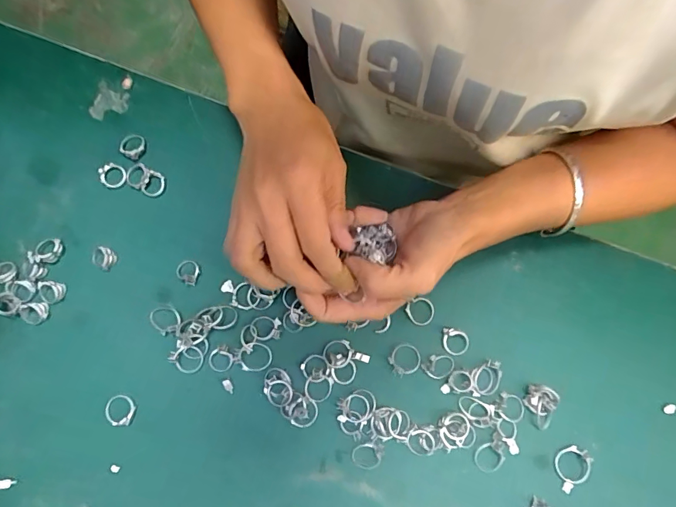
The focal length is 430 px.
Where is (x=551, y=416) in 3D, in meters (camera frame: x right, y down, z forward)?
(0.163, 0.124, 0.321)

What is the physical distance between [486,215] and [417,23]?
0.123m

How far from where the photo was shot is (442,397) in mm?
328

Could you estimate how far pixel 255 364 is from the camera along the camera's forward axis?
33.3 cm

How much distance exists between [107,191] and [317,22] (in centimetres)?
23.0

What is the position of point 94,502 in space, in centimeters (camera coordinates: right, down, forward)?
(-17.6, 18.0, 31.6)

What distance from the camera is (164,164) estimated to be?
371mm

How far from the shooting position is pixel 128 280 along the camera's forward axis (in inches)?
13.80

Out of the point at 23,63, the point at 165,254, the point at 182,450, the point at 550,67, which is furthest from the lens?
the point at 23,63

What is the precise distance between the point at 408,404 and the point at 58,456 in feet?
0.856

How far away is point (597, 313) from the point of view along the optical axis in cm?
34.3

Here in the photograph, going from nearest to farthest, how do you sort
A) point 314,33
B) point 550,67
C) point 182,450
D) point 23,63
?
1. point 550,67
2. point 314,33
3. point 182,450
4. point 23,63

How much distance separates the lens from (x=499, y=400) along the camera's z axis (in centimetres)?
32.3

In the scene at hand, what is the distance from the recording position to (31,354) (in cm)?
34.2

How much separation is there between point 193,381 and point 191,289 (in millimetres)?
71

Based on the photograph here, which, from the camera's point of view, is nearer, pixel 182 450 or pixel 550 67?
pixel 550 67

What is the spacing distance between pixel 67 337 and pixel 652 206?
17.68 inches

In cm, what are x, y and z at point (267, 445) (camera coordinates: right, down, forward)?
(-5.2, 14.4, 32.5)

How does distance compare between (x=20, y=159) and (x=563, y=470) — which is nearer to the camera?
(x=563, y=470)

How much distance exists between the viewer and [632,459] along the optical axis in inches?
12.40

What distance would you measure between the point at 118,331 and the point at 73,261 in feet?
0.225

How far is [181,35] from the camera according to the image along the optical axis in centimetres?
127.2
